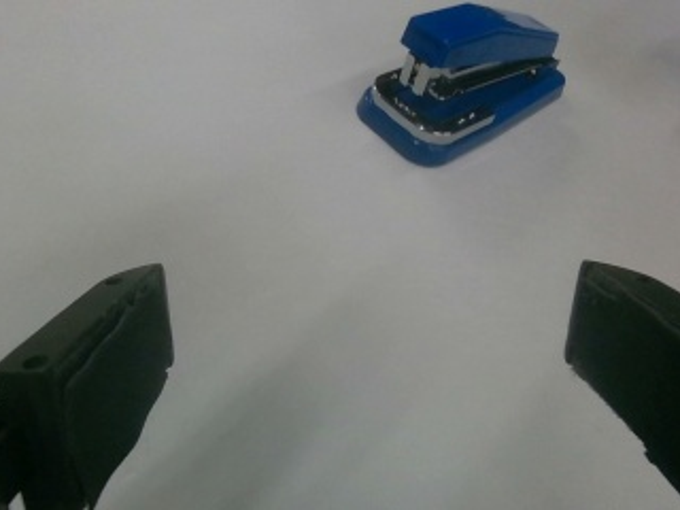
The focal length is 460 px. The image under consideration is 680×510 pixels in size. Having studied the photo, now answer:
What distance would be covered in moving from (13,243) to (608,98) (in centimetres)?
33.2

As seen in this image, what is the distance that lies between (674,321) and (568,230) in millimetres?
160

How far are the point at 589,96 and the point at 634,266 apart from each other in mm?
134

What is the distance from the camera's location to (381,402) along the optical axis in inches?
6.07

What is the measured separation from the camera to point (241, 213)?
0.625 feet

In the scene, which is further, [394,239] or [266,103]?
[266,103]

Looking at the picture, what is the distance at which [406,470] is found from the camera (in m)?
0.14

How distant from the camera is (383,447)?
0.478ft

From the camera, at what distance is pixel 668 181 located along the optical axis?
256 mm

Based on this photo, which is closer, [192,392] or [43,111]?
[192,392]

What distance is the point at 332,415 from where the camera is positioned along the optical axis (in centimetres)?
14.9

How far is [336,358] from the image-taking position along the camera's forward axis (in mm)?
161

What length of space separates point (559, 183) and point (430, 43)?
100mm

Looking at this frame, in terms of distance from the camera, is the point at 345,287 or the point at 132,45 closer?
the point at 345,287

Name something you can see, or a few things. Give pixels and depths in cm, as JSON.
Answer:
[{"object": "stapler", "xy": [460, 81], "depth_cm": 22.7}]

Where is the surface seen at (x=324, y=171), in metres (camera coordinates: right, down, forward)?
(-0.008, -0.039, 0.214)

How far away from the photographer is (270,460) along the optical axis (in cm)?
13.8

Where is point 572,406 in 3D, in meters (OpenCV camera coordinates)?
(0.082, 0.054, 0.166)
